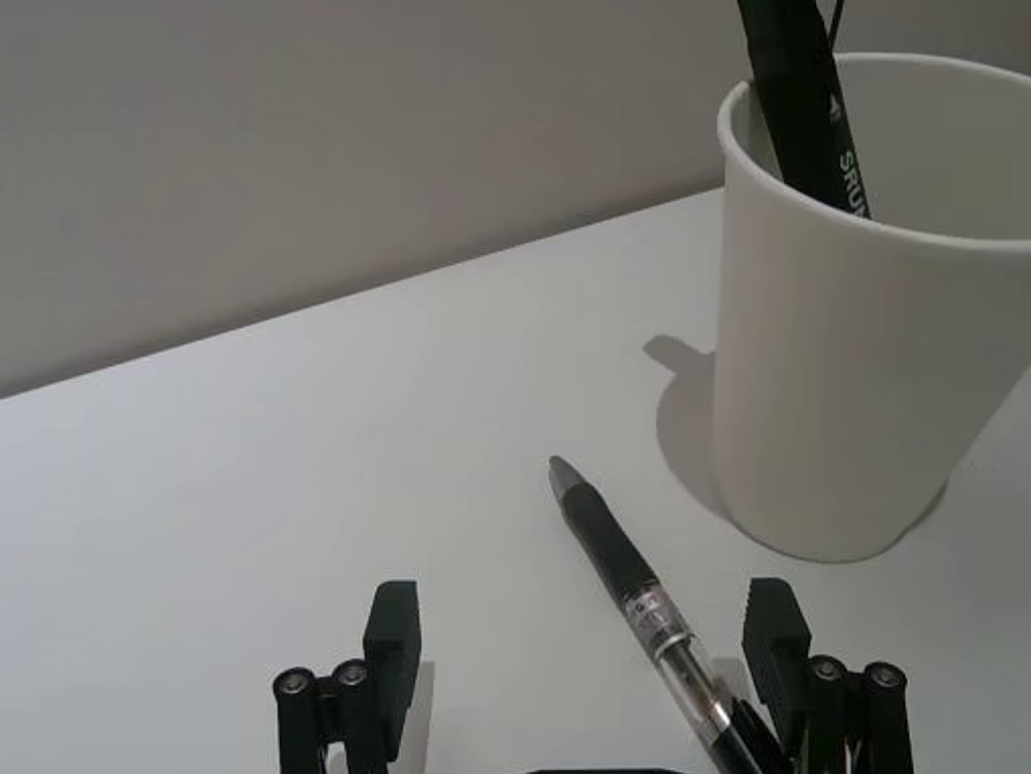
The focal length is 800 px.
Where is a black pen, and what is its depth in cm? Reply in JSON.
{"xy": [740, 740], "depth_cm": 18.2}
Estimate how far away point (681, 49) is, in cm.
32.1
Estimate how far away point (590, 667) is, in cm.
20.6
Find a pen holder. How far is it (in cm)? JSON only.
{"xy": [878, 337], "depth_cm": 15.8}
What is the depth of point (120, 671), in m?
0.205
